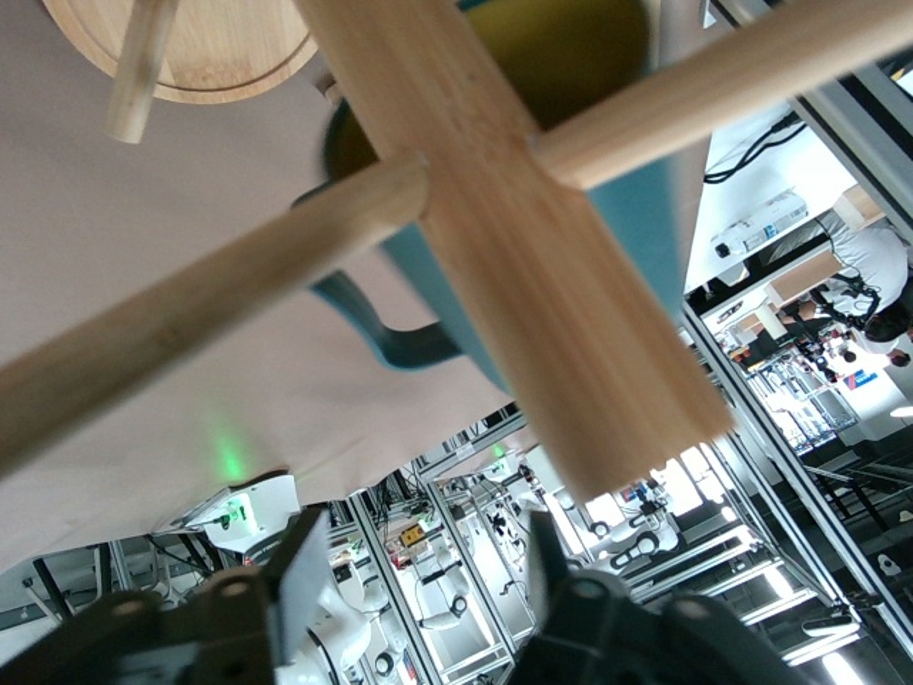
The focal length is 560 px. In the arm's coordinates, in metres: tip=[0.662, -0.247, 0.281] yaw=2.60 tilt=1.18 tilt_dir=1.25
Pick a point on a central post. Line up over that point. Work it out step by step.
Central post: at (498, 214)
Going straight down, the gripper lands: above the image
Offset right in the image ≈ 0.034 m
Offset up in the image ≈ 0.114 m (measured in the arm's xy plane; from this camera angle, the point appears below the landing spot)
Image right, in the arm's axes = (cos(yaw), sin(yaw)) = (cos(2.60), sin(2.60)) = (-0.857, 0.516)
Image up, in the arm's axes = (-sin(yaw), cos(yaw)) = (-0.516, -0.857)
Move = offset right × image right + offset up × image up = 0.034 × (-0.857, 0.516) + 0.114 × (-0.516, -0.857) = (-0.088, -0.080) m
Target = tip + move = (0.662, -0.247) + (-0.088, -0.080) = (0.574, -0.327) m
Distance to move = √((-0.088)² + (-0.080)²) = 0.119 m
Already lined up (within 0.02 m)? 0.119 ≥ 0.02, so no
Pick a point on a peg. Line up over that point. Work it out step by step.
Peg: at (214, 307)
Going straight down, the gripper lands: above the image
Offset right in the image ≈ -0.003 m
Offset up in the image ≈ 0.112 m (measured in the arm's xy plane; from this camera angle, the point appears below the landing spot)
Image right, in the arm's axes = (cos(yaw), sin(yaw)) = (cos(2.60), sin(2.60)) = (-0.857, 0.516)
Image up, in the arm's axes = (-sin(yaw), cos(yaw)) = (-0.516, -0.857)
Move = offset right × image right + offset up × image up = -0.003 × (-0.857, 0.516) + 0.112 × (-0.516, -0.857) = (-0.055, -0.098) m
Target = tip + move = (0.662, -0.247) + (-0.055, -0.098) = (0.607, -0.345) m
Distance to move = √((-0.055)² + (-0.098)²) = 0.112 m
Already lined up (within 0.02 m)? 0.112 ≥ 0.02, so no
